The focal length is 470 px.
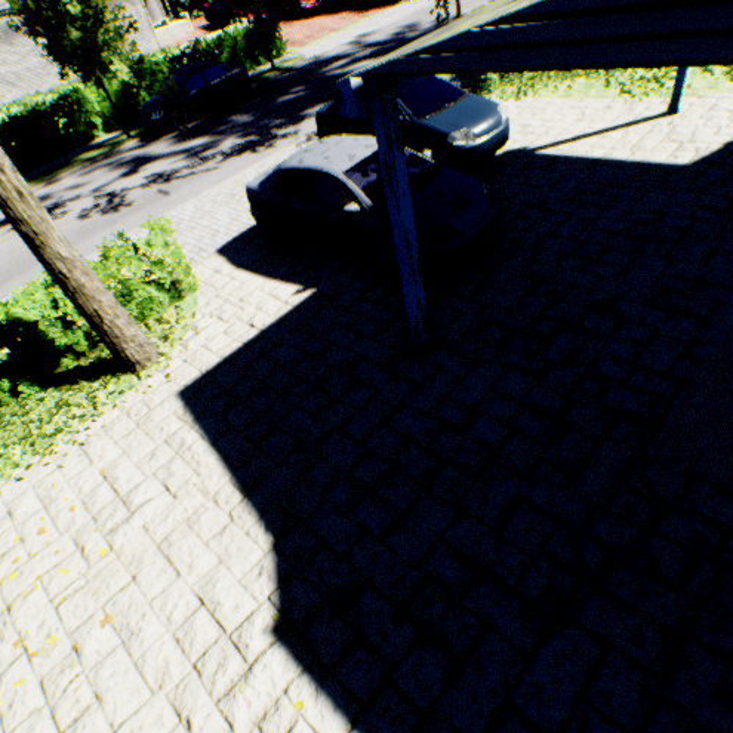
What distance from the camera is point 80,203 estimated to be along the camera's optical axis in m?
15.3

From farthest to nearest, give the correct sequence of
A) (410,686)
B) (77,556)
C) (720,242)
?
(720,242) > (77,556) > (410,686)

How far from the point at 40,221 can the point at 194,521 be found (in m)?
4.47

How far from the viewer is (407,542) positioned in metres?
4.55

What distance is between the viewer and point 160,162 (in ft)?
55.2

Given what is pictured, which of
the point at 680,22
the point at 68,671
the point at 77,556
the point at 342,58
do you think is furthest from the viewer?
the point at 342,58

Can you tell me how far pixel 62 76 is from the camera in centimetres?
1725

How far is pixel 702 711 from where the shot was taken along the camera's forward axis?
3.20 meters

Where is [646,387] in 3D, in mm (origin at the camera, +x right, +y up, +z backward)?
(3111, -249, -5386)

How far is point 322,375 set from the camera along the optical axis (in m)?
6.66

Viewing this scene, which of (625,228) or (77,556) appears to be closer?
(77,556)

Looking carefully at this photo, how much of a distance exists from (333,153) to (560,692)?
803cm

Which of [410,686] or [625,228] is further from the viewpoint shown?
[625,228]

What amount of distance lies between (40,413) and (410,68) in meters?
7.13

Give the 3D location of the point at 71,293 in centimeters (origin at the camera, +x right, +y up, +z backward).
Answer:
(-424, 102, -675)

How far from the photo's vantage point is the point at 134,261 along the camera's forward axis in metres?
8.40

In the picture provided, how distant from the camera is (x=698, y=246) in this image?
7.07m

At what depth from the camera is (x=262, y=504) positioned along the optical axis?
5224mm

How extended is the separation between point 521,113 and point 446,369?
31.0 feet

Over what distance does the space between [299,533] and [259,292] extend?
202 inches

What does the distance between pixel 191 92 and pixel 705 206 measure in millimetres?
18898

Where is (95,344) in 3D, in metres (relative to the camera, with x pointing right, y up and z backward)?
(-4.94, 0.38, -8.51)

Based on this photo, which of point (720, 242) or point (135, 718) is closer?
point (135, 718)
